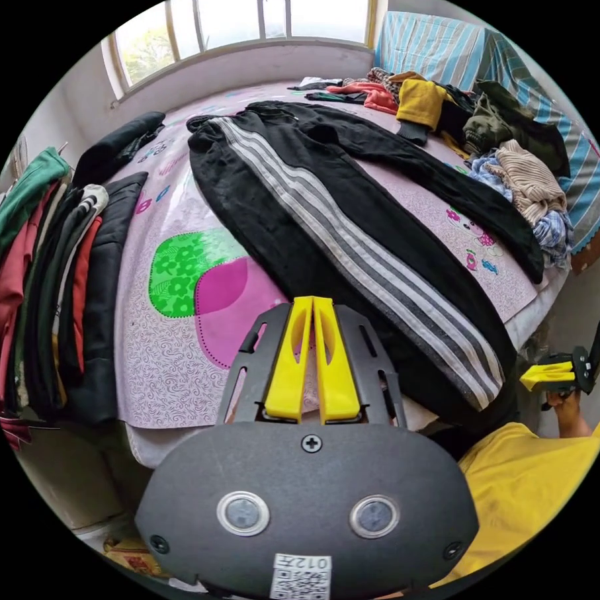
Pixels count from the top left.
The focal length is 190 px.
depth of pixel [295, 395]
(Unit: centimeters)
about 6.6 cm
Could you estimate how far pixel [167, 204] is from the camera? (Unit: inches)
about 9.2 in
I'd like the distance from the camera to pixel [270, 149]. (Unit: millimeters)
about 264 mm
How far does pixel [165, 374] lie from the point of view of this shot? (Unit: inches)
about 5.4 in
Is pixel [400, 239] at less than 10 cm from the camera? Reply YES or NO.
NO
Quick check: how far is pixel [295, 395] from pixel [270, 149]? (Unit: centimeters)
about 36.3 cm
